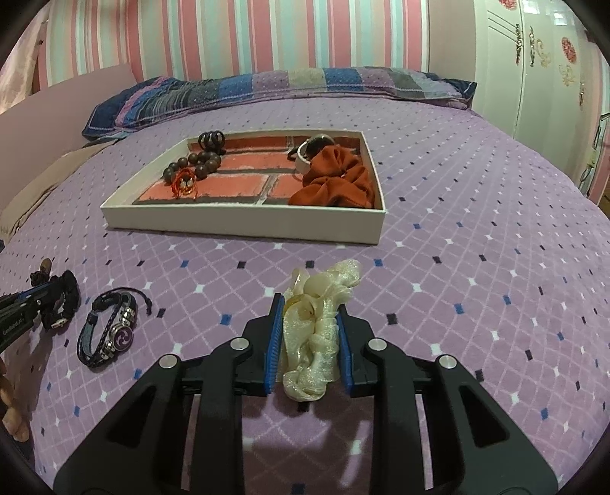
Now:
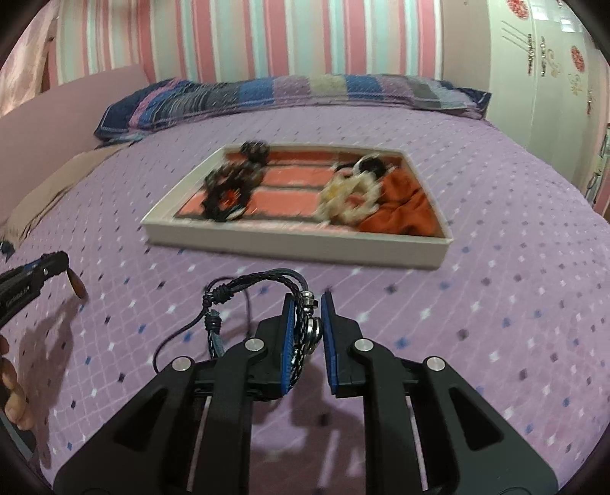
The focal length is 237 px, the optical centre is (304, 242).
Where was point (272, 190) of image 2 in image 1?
[222, 175]
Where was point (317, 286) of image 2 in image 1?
[234, 259]
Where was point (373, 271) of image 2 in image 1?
[297, 246]
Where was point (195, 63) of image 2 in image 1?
[181, 61]
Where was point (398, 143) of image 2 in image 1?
[364, 128]
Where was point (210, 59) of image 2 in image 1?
[195, 57]
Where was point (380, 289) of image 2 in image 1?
[298, 264]
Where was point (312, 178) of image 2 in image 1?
[263, 162]
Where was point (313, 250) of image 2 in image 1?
[234, 225]
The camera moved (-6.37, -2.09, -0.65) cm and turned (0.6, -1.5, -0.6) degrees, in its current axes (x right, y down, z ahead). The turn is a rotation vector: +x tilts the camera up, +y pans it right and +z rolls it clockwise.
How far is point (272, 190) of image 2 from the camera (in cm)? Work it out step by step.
In image 1: (222, 175)
Lens distortion: too large to triangulate
Estimated depth ≈ 32.7 cm
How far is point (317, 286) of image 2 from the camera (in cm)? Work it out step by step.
In image 1: (234, 259)
Lens distortion: small
Corrected for the turn = (234, 259) rotated by (-0.6, 1.5, 0.6) degrees = (240, 261)
Shift in x = 240 - 317 = -77 px
Pixels from centre = 240 - 304 = -64 px
Depth = (focal length · move right - pixels from centre · move ahead) / shift = (237 · (-6.37) - (-64) · (-0.65)) / (-77) = (-1509.69 - 41.6) / (-77) = -1551.29 / (-77) = 20.1 cm
